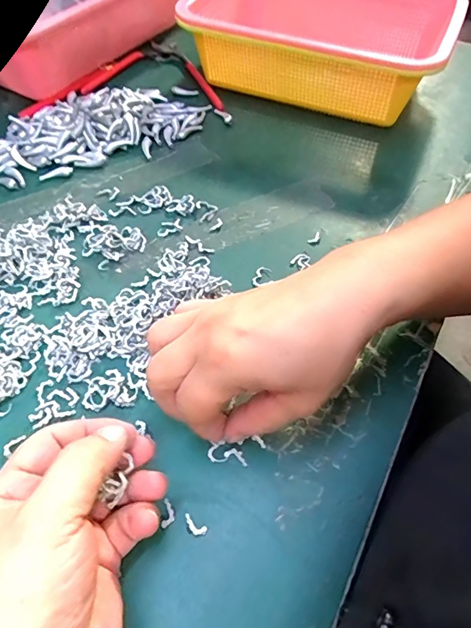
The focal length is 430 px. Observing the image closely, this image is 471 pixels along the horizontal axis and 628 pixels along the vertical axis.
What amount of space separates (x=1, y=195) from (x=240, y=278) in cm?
22.9

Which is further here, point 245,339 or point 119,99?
point 119,99

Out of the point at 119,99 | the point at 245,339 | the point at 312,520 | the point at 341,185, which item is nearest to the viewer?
the point at 245,339

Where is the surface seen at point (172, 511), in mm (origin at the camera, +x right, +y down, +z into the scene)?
(-34, 105, 231)

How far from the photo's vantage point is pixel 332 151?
41.9 centimetres

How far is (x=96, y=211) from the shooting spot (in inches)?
14.27

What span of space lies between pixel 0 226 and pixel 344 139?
328mm

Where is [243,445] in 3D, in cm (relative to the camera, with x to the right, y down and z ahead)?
(0.5, 7.6, 25.0)

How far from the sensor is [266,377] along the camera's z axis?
19.5 cm

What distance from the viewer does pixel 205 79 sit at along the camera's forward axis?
47.4cm

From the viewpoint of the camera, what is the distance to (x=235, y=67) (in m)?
0.441

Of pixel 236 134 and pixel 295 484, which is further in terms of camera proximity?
pixel 236 134

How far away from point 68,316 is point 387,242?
0.214 meters

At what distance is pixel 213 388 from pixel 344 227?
8.46 inches

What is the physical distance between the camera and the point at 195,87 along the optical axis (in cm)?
47.9

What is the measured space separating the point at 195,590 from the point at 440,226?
225mm

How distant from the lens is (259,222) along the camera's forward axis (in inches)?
14.26

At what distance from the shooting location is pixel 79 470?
0.168 m

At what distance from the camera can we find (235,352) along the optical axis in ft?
0.637

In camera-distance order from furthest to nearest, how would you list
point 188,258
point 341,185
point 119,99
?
point 119,99, point 341,185, point 188,258

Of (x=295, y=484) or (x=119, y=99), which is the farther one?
(x=119, y=99)

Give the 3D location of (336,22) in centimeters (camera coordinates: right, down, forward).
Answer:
(12.6, -36.5, 54.1)

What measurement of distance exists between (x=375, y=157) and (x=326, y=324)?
0.930 feet
